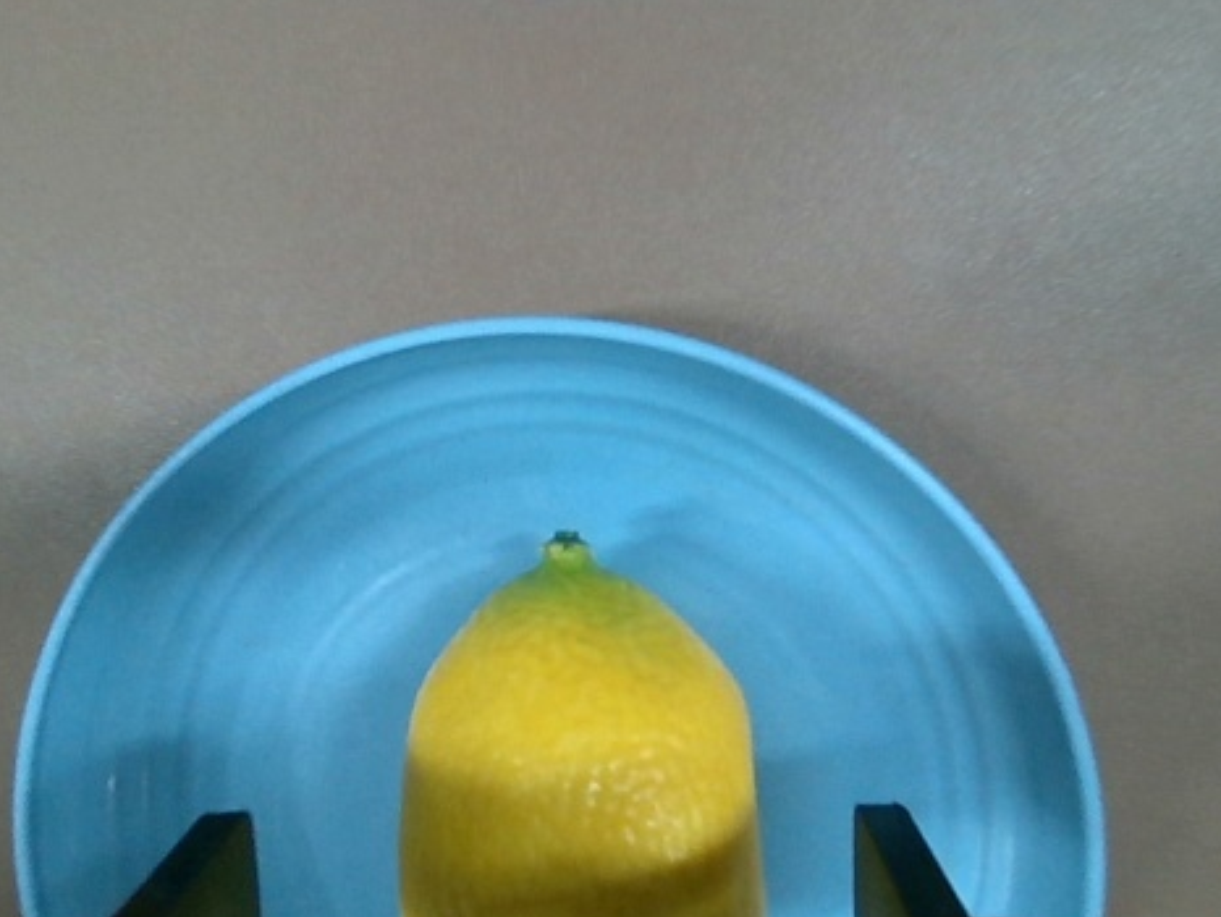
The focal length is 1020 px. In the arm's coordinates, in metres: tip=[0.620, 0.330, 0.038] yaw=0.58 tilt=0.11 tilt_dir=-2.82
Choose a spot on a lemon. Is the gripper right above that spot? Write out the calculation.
Lemon: at (580, 829)
Where the gripper would land: (557, 821)
Error right in the picture ≈ 0.007 m
Error up in the picture ≈ 0.009 m
Picture right, in the arm's axes = (cos(yaw), sin(yaw)) = (cos(0.58), sin(0.58)) = (0.836, 0.548)
Picture up, in the arm's axes = (-sin(yaw), cos(yaw)) = (-0.548, 0.836)
Move = error right · picture right + error up · picture up = 0.007 · (0.836, 0.548) + 0.009 · (-0.548, 0.836) = (0.001, 0.011) m
Target = tip + move = (0.620, 0.330) + (0.001, 0.011) = (0.621, 0.341) m
Distance to move = √(0.001² + 0.011²) = 0.011 m
Lined up (within 0.02 m)? 0.011 < 0.02, so yes
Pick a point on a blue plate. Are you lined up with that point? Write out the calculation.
Blue plate: at (252, 603)
Where the gripper would land: (557, 821)
Error right in the picture ≈ -0.063 m
Error up in the picture ≈ 0.028 m
Picture right, in the arm's axes = (cos(yaw), sin(yaw)) = (cos(0.58), sin(0.58)) = (0.836, 0.548)
Picture up, in the arm's axes = (-sin(yaw), cos(yaw)) = (-0.548, 0.836)
Move = error right · picture right + error up · picture up = -0.063 · (0.836, 0.548) + 0.028 · (-0.548, 0.836) = (-0.068, -0.011) m
Target = tip + move = (0.620, 0.330) + (-0.068, -0.011) = (0.552, 0.319) m
Distance to move = √((-0.068)² + (-0.011)²) = 0.069 m
Lined up (within 0.02 m)? 0.069 ≥ 0.02, so no
